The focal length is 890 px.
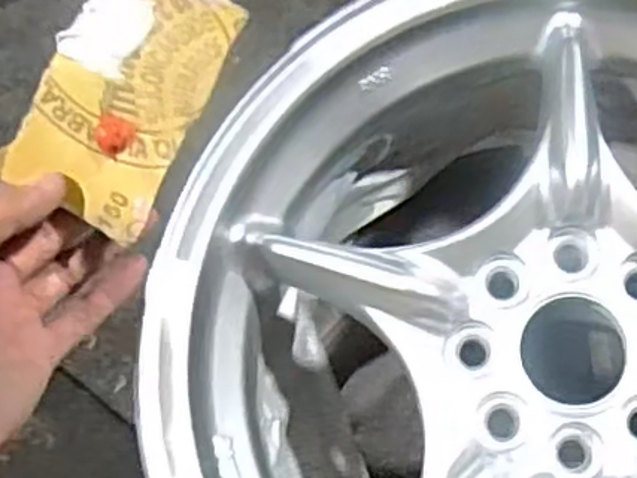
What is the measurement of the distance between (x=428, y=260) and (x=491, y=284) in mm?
45

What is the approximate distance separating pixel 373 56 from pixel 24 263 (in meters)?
0.201

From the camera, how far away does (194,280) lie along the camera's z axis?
447mm

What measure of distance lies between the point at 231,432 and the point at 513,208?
0.585 feet

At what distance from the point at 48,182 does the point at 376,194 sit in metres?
0.247

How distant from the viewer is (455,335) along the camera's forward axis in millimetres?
437

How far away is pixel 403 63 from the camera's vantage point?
484mm

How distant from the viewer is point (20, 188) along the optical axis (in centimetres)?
39.9

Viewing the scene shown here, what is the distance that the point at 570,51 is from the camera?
449 millimetres

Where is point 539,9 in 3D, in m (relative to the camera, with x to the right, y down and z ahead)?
(0.122, -0.125, 0.479)

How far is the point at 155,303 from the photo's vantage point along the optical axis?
438 millimetres

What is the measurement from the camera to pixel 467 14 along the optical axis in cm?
47.9

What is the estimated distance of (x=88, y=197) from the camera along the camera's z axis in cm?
40.9

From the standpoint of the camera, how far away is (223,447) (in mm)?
439

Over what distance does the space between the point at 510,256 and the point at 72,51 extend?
0.220 meters

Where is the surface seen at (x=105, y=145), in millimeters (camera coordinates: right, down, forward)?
(-88, -39, 400)

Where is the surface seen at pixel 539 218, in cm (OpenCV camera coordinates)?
(11.1, -1.0, 43.4)
